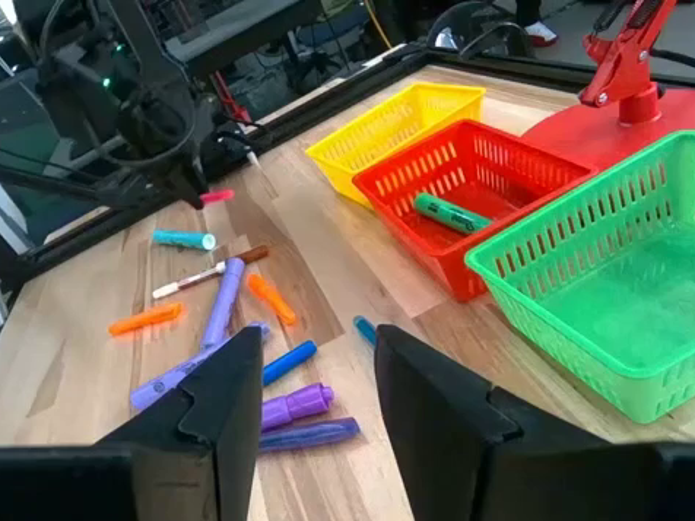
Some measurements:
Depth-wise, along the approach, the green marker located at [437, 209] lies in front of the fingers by 281 millimetres.
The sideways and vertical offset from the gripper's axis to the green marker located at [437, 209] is 118 millimetres to the right and 40 millimetres down.
